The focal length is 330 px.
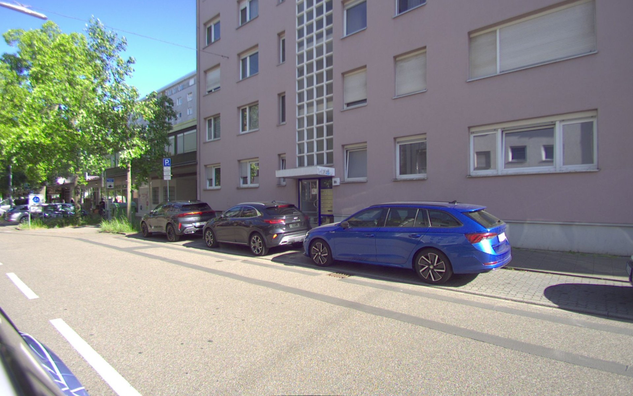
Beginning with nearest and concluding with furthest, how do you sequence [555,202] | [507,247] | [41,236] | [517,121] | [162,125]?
[507,247] < [555,202] < [517,121] < [41,236] < [162,125]

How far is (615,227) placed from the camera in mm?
7624

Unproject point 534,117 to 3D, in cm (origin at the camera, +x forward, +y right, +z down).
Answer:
(879, 595, -205)

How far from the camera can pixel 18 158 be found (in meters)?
20.2

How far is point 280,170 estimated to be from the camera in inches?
605

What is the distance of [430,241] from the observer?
19.7 feet

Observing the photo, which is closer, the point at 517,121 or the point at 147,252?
the point at 517,121

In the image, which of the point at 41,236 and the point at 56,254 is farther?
the point at 41,236

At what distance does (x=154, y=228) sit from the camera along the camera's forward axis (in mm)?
13869

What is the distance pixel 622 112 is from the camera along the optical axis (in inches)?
295

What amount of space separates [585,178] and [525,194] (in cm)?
129

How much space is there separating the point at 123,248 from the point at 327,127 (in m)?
8.76

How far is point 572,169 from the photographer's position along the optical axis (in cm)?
825

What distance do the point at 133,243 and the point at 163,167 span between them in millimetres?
6001

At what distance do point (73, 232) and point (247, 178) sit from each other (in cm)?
1060

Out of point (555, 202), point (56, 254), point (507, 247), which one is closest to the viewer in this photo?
point (507, 247)

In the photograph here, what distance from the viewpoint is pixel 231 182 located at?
17.7 metres

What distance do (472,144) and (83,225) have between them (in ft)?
78.9

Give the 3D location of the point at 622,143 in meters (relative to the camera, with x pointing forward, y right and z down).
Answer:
(7.49, 7.09, -1.19)

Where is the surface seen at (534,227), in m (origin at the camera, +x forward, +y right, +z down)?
(8.65, 5.86, 0.78)

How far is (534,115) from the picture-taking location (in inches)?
339

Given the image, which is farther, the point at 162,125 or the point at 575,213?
the point at 162,125

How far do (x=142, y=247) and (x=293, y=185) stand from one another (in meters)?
6.32
